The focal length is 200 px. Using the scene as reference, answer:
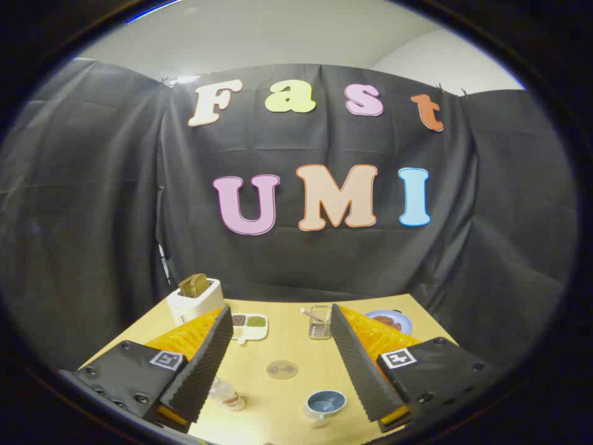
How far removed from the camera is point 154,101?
0.665 m

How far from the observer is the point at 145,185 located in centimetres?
74.8

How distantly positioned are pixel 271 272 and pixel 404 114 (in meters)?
1.168

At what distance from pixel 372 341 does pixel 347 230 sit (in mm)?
820

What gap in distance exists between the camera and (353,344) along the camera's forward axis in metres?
0.088

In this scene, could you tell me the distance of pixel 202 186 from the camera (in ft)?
2.861

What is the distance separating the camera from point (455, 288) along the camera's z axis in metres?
0.843

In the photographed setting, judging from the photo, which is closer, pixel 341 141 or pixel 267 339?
pixel 267 339

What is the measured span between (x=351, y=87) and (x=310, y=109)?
0.290 meters

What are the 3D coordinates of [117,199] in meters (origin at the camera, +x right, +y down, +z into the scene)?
(-0.741, -0.123, 0.594)

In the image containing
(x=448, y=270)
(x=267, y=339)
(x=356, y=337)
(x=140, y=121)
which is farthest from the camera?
(x=448, y=270)

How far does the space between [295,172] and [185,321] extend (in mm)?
769

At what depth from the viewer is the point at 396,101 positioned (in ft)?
2.635

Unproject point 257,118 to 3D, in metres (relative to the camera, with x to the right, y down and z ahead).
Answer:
(-0.175, -0.561, 0.827)

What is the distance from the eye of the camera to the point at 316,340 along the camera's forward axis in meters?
0.554

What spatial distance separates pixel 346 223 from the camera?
87.9 cm

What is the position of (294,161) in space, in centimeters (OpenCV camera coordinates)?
(-0.8, -30.7, 84.7)

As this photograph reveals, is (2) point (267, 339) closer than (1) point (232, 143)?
Yes

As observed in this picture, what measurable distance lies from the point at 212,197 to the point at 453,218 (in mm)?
1244

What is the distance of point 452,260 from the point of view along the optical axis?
849 mm

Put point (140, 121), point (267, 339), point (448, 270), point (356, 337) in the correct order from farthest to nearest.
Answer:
1. point (448, 270)
2. point (140, 121)
3. point (267, 339)
4. point (356, 337)

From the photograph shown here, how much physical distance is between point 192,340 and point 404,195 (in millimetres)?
997
